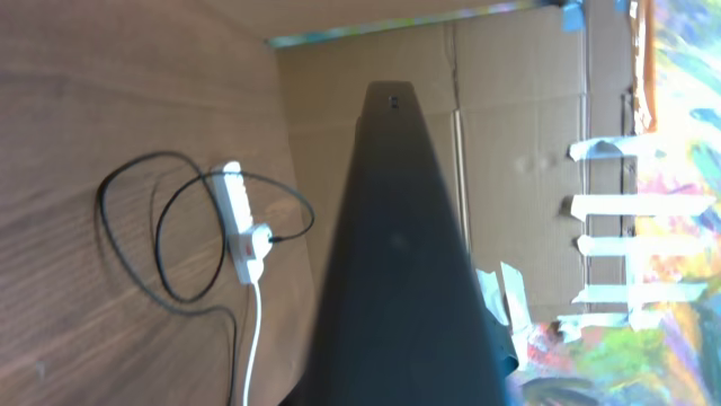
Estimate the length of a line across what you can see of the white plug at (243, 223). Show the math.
Real size ≈ 20.2 cm
Opposite edges: (223, 165), (261, 273)
Apparent size = √((261 − 223)² + (273 − 165)²) = 114 px
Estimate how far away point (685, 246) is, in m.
0.93
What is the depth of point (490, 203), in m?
0.96
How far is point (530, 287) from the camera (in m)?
1.00
